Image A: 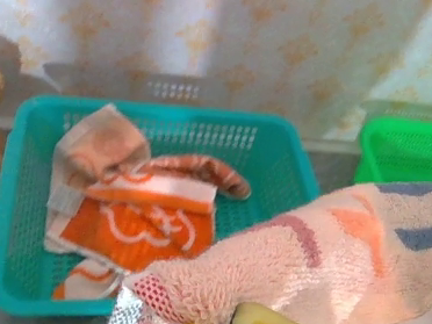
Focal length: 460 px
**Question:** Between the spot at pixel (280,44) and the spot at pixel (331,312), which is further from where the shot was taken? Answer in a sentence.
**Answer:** Looking at the spot at pixel (331,312) and the spot at pixel (280,44), the one further back is the spot at pixel (280,44).

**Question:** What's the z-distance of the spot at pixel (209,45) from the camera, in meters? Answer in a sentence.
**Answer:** The spot at pixel (209,45) sits 0.612 m from the camera.

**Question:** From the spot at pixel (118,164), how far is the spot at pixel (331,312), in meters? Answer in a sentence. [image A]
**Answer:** The Euclidean distance from the spot at pixel (118,164) to the spot at pixel (331,312) measures 0.479 m.

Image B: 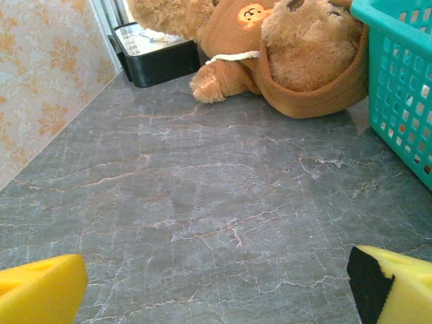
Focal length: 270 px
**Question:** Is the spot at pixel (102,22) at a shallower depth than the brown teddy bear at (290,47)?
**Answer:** No

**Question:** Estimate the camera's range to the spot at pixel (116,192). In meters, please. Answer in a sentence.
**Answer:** The spot at pixel (116,192) appears at a camera distance of 0.231 m.

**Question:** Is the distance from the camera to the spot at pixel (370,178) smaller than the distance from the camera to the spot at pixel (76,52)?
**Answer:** Yes

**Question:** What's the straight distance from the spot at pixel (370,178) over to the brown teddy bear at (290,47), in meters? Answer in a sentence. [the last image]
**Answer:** The actual distance between the spot at pixel (370,178) and the brown teddy bear at (290,47) is close to 0.128 m.

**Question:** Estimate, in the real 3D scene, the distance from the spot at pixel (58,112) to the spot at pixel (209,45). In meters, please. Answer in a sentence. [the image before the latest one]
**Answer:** Measured point to point, the spot at pixel (58,112) and the spot at pixel (209,45) are 0.214 m apart.

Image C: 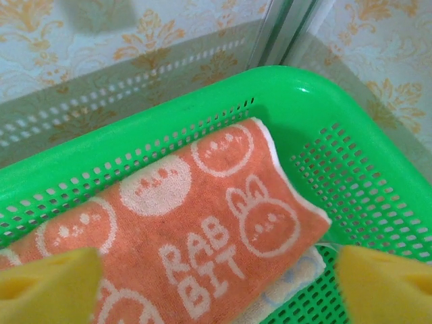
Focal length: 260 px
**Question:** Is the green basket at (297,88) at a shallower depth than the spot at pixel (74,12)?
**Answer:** No

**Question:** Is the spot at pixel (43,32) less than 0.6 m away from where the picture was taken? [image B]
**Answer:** Yes

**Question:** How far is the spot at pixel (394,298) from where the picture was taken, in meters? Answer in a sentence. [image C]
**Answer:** The image puts the spot at pixel (394,298) at a depth of 0.067 m.

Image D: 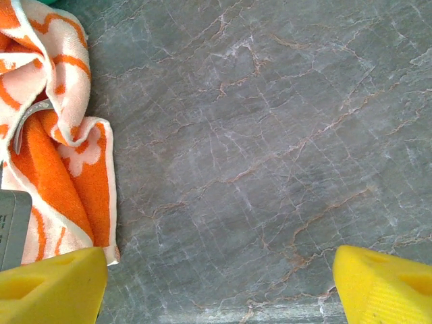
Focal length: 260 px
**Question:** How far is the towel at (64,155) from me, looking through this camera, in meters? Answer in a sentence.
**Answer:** The camera sees the towel at (64,155) at a depth of 0.240 m.

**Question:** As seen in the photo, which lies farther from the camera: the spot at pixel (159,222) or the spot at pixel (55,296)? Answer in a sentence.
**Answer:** Comparing how far the spot at pixel (159,222) and the spot at pixel (55,296) are from the camera, the farther is the spot at pixel (159,222).

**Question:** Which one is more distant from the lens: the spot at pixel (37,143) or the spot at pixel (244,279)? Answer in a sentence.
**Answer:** Between the spot at pixel (244,279) and the spot at pixel (37,143), the one that lies farther from the camera is the spot at pixel (37,143).

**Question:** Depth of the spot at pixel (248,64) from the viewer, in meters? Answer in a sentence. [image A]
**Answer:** The distance from the camera to the spot at pixel (248,64) is 0.647 m.

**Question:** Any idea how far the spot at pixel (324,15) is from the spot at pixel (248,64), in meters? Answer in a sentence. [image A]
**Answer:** The 3D distance between the spot at pixel (324,15) and the spot at pixel (248,64) comes to 0.121 m.

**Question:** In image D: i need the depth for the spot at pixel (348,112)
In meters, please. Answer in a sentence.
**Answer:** The spot at pixel (348,112) has a depth from the camera of 0.178 m.

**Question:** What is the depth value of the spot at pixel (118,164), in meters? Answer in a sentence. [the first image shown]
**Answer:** Looking through the camera, the spot at pixel (118,164) is about 0.580 m away.

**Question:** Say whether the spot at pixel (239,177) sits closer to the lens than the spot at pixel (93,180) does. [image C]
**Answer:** No

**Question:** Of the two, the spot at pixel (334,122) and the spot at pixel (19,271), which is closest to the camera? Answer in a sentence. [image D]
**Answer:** Comparing how far the spot at pixel (334,122) and the spot at pixel (19,271) are from the camera, the nearer is the spot at pixel (19,271).

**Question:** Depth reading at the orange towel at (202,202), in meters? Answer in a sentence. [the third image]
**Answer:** By my estimate, the orange towel at (202,202) is 0.196 m from the camera.

